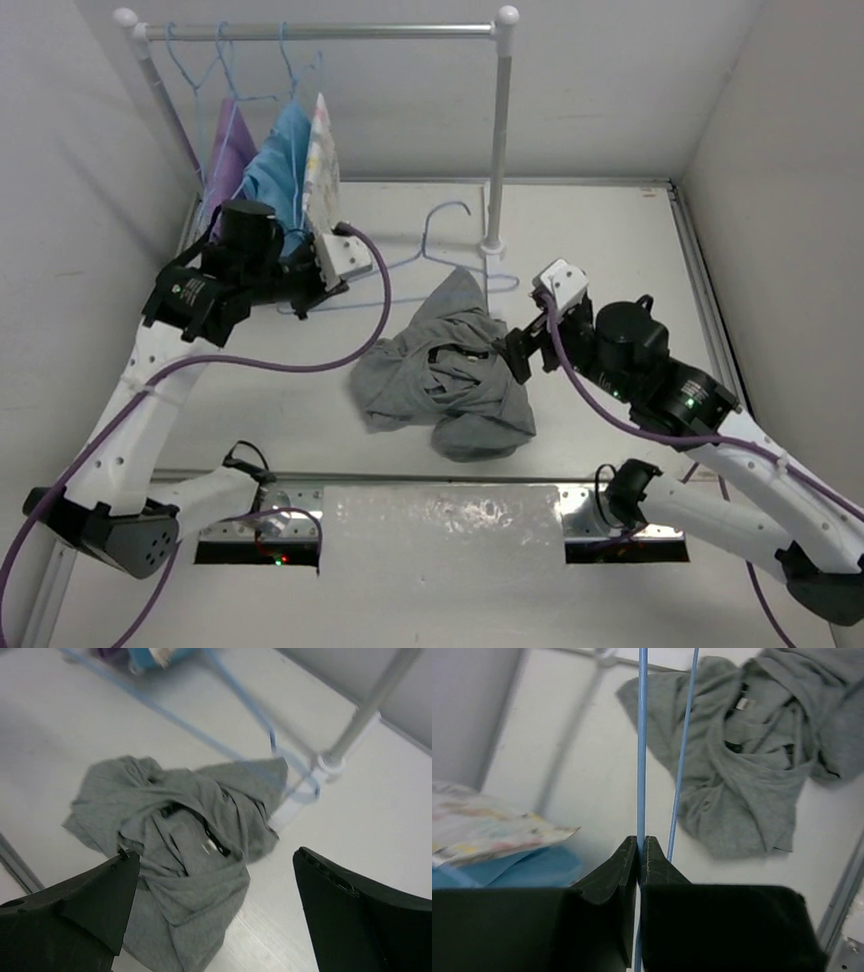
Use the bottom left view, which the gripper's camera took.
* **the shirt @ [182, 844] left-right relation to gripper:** Left.
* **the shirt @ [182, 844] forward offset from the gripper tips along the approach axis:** 12.5 centimetres.
